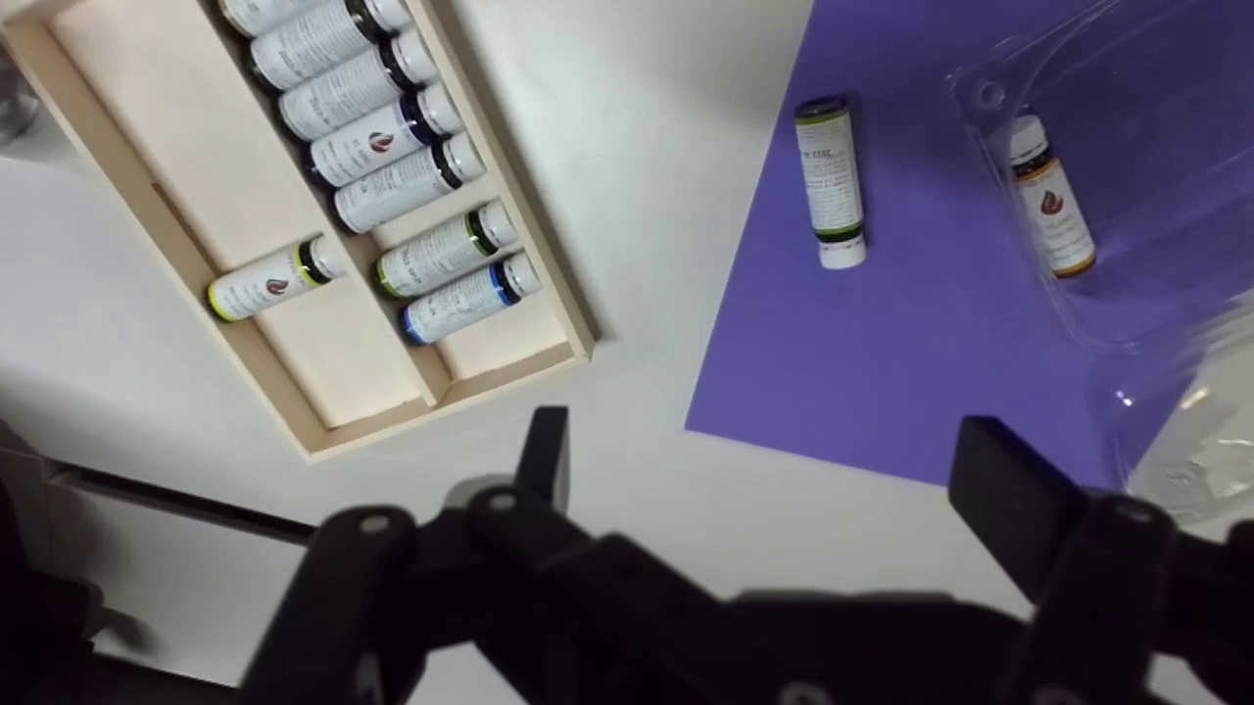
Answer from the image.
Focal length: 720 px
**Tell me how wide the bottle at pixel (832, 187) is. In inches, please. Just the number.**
1.0

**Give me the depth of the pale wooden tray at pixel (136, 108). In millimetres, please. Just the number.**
357

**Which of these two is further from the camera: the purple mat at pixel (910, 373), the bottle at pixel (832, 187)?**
purple mat

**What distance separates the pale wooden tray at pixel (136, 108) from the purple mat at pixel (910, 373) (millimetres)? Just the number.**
424

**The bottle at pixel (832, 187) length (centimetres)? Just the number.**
8.1

